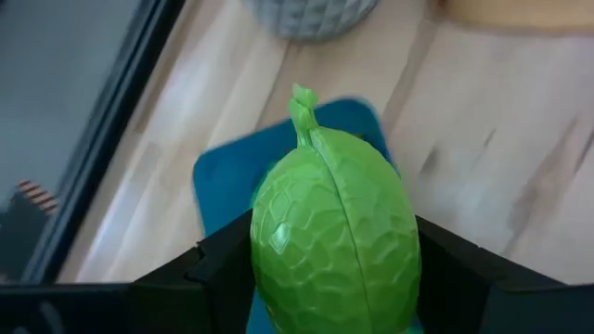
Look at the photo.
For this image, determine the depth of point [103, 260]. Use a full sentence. Point [103, 260] is at a depth of 0.299 m.
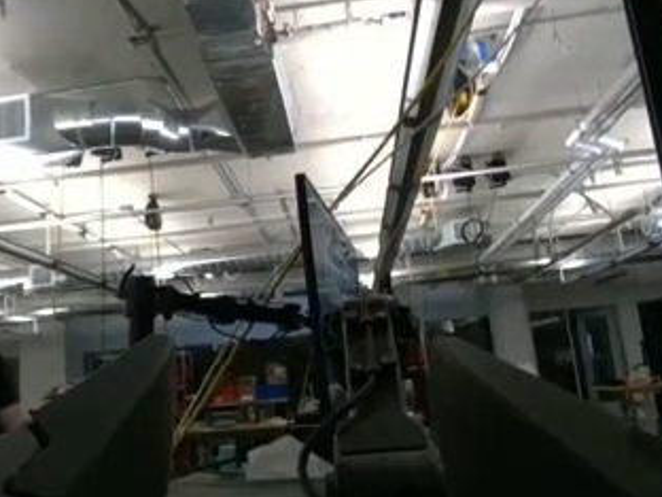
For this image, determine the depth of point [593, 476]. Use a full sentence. Point [593, 476] is at a depth of 0.068 m.
